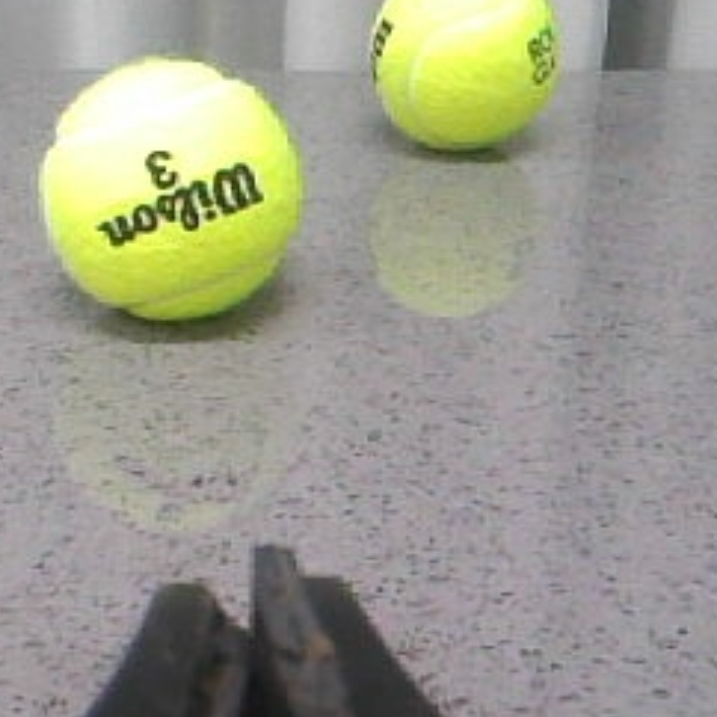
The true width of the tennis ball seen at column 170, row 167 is 0.07 metres.
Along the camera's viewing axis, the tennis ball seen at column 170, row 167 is 0.36 metres out.
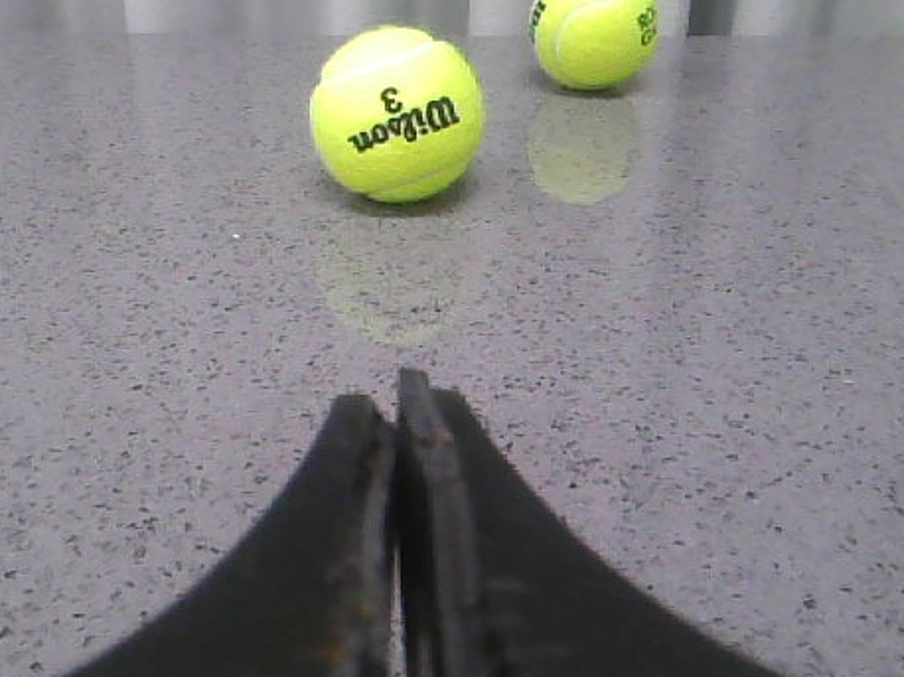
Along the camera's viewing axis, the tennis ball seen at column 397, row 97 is 0.36 metres out.
